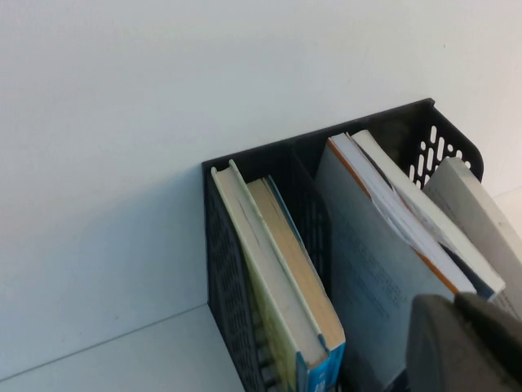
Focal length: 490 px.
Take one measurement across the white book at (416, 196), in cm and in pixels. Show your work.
Actual size ≈ 18.2 cm
Endpoints: (363, 130), (496, 293)
Apparent size = sqrt((496 - 363)^2 + (293 - 130)^2) = 210 px
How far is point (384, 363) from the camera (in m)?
0.499
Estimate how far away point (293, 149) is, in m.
0.439
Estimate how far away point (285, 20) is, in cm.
34.9
